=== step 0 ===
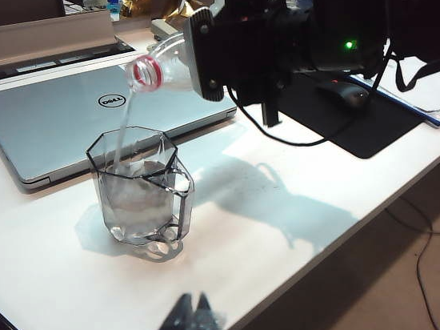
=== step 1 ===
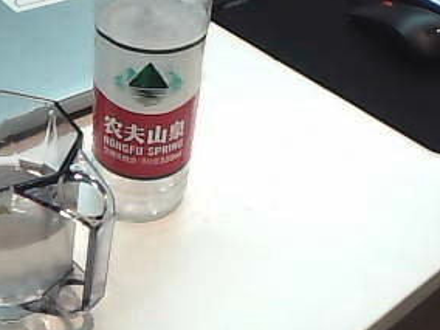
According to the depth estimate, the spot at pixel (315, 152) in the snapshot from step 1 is 52.4 cm from the camera.
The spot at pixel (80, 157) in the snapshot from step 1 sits 33.7 cm from the camera.
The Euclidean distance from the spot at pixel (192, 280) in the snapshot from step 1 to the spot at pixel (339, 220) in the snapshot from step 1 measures 11.6 cm.
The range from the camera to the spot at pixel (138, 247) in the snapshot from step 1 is 42.8 cm.
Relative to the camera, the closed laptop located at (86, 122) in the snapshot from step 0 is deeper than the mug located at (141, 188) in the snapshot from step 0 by 19.1 cm.
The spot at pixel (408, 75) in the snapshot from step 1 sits 62.2 cm from the camera.
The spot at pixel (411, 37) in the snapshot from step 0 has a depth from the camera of 27.2 cm.
